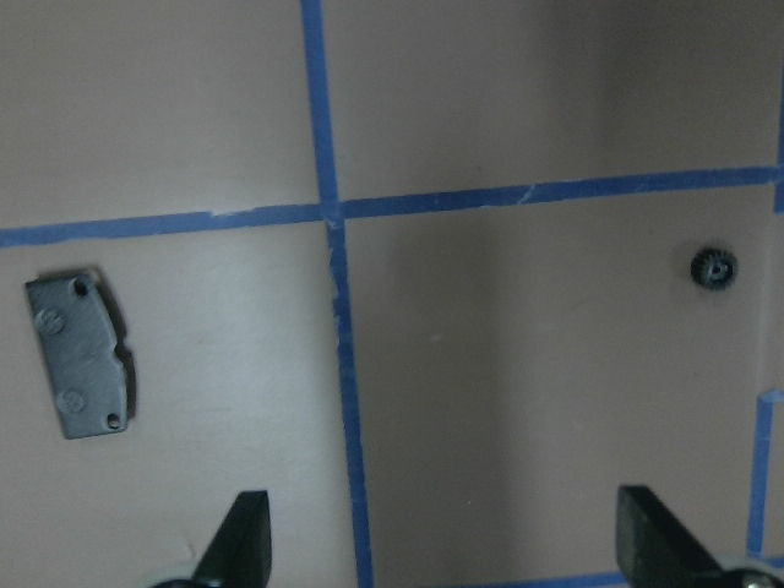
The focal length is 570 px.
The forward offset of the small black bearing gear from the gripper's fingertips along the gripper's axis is 151mm.
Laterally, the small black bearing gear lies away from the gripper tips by 160mm to the right.
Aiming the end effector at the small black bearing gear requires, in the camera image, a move up.
